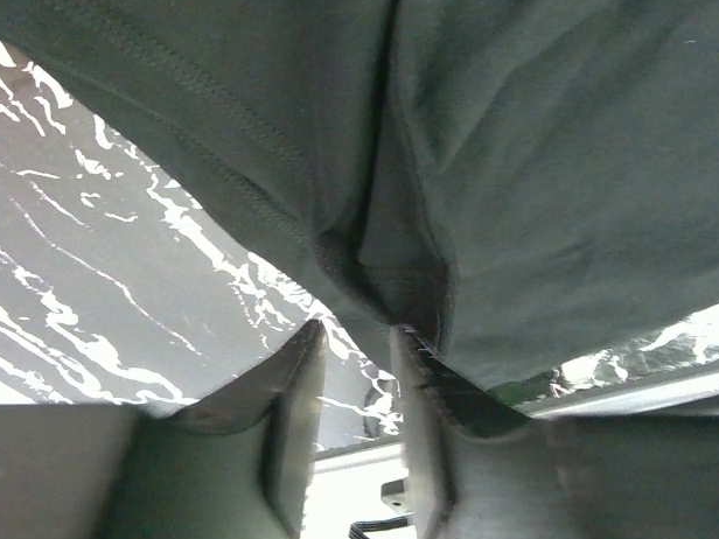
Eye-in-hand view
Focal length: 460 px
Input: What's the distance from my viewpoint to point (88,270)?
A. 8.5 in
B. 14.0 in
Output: A
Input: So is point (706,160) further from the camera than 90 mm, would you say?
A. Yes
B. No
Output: A
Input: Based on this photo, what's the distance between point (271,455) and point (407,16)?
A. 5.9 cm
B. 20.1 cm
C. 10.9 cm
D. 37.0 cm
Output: C
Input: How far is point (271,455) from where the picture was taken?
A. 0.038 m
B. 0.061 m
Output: B
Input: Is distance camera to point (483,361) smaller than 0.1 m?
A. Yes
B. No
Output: B
